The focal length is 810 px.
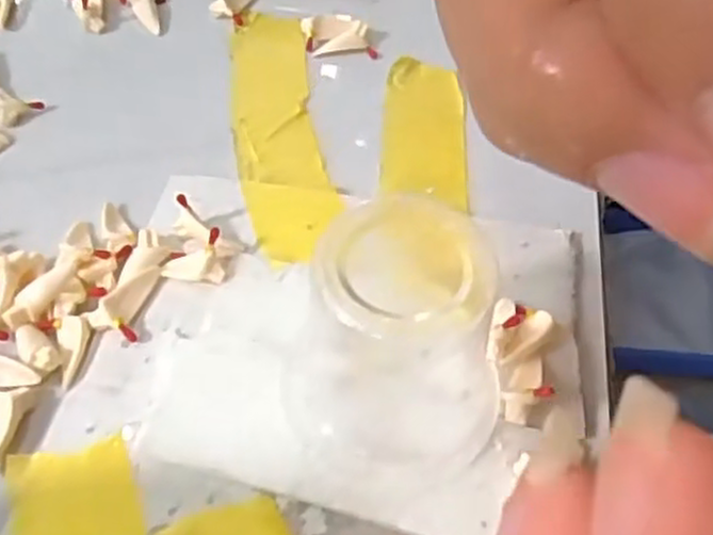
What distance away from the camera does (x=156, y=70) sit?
0.21 metres

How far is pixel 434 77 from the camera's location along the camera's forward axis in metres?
0.20

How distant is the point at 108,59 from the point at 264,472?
5.08 inches

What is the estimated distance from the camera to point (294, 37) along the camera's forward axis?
0.21 metres

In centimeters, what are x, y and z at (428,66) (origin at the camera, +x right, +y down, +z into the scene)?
(1.9, -5.2, 20.7)

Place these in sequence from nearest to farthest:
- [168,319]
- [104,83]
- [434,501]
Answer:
[434,501] < [168,319] < [104,83]

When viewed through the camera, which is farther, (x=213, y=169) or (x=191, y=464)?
(x=213, y=169)

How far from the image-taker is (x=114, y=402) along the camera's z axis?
0.14 metres

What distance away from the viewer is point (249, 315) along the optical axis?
153mm

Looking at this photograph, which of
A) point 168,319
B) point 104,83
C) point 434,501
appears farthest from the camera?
point 104,83

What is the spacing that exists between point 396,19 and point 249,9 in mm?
41

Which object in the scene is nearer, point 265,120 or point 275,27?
point 265,120

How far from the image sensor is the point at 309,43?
0.693 feet

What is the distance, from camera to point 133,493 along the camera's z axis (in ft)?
0.44

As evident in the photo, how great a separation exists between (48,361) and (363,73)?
0.11m

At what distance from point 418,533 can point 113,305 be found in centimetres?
7.1

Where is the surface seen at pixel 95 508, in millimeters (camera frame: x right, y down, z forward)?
(-42, 39, 132)

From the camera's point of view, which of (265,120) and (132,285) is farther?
(265,120)

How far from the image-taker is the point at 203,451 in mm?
137

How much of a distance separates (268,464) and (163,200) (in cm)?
6.9

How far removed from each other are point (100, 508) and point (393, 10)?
154mm

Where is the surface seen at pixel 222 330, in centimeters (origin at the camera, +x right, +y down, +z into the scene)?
(-2.5, 1.2, 15.2)

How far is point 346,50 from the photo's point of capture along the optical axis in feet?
0.69
